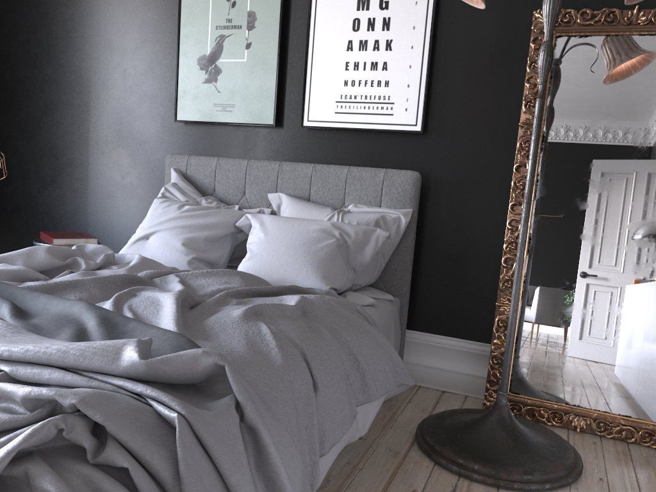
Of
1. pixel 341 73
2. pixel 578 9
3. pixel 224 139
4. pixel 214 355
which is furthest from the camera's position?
pixel 224 139

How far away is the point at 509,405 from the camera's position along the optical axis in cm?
311

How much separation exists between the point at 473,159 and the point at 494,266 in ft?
2.08

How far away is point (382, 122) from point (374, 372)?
1.65 m

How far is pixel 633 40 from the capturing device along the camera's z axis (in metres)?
2.88

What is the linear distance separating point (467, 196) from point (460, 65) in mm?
752

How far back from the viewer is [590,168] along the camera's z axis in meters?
2.96

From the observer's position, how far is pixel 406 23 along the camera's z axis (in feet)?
10.8

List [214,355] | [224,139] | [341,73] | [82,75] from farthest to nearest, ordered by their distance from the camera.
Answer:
[82,75] → [224,139] → [341,73] → [214,355]

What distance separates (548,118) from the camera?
303cm

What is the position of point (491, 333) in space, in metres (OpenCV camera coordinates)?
(0.96, 0.45, 3.33)

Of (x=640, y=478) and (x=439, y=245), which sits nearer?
(x=640, y=478)

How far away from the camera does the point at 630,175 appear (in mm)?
2895

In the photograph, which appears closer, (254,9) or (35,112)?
(254,9)

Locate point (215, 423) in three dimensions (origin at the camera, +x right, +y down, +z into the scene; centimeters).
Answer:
(-26, 38, 132)

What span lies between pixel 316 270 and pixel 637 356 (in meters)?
1.69

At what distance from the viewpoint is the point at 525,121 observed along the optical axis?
3051 mm

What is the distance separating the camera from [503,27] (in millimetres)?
3138

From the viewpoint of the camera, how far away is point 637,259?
289 cm

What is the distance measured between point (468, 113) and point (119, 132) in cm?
254

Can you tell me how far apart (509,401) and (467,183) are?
1251mm

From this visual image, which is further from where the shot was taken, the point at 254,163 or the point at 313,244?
the point at 254,163

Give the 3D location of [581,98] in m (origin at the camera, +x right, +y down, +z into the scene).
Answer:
(1.33, -0.83, 2.97)
